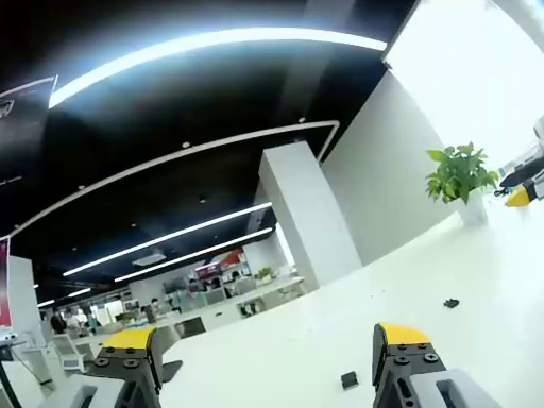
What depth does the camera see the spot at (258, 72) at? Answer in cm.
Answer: The distance between the lens and the spot at (258, 72) is 226.5 cm.
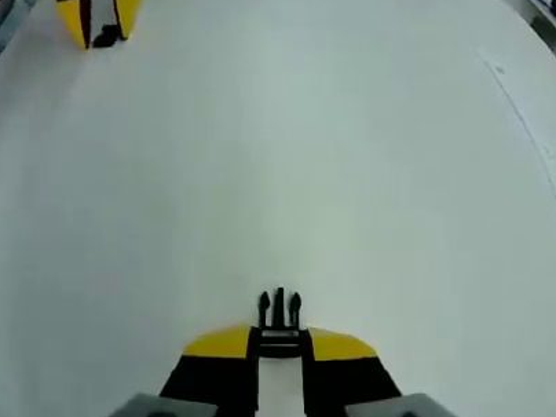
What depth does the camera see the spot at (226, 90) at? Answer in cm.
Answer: The distance between the lens and the spot at (226, 90) is 18.1 cm.
